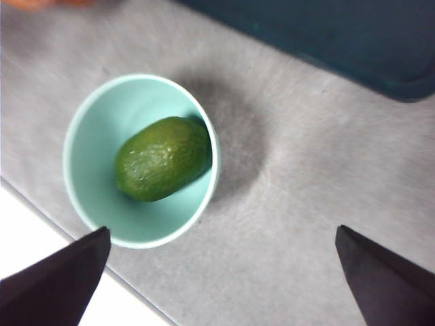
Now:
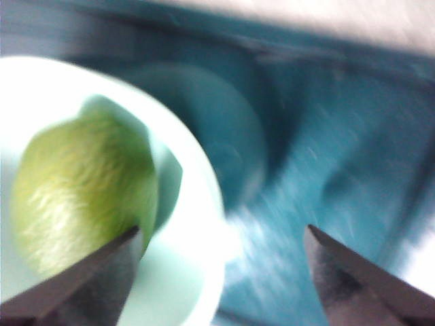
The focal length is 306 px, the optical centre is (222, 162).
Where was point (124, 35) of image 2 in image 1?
out of view
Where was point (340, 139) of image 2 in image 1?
out of view
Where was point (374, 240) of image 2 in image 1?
out of view
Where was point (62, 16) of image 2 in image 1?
out of view
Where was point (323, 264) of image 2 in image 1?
on the gripper
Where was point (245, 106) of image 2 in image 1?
out of view
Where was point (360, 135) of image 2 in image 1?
out of view
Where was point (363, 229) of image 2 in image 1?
out of view
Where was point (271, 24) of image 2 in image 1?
out of view
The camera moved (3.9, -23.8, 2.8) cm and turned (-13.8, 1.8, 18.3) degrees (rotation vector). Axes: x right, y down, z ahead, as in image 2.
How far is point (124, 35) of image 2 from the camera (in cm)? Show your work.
In image 1: out of view, so can't triangulate
Depth: about 13.5 cm
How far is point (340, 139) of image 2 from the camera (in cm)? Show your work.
In image 1: out of view, so can't triangulate
Depth: about 12.8 cm
